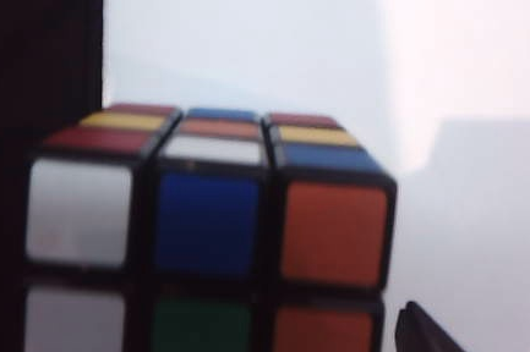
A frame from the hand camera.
Input: How far does the cube at pixel 207,254 sit from the gripper fingertips in mm?
Output: About 18 mm
